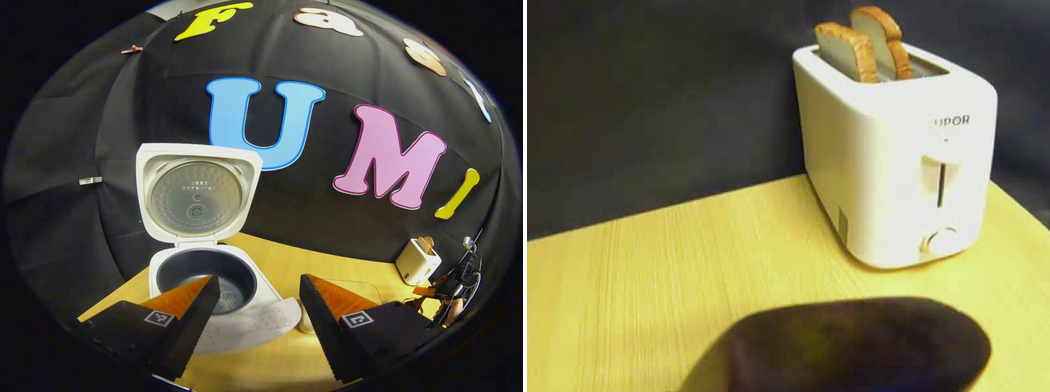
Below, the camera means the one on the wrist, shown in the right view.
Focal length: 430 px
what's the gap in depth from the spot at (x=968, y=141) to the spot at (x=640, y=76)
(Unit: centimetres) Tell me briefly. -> 6.1 cm farther.
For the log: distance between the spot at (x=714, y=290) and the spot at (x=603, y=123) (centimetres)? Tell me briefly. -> Roughly 20.7 cm in a straight line.
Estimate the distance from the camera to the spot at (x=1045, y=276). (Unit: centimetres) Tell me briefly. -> Roughly 32.6 cm from the viewpoint.
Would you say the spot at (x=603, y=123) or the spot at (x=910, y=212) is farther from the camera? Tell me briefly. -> Probably the spot at (x=603, y=123).
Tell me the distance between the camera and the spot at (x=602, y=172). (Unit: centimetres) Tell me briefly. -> Somewhere near 40.5 cm.
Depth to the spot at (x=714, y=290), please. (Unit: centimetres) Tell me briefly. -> Close to 35.7 cm.
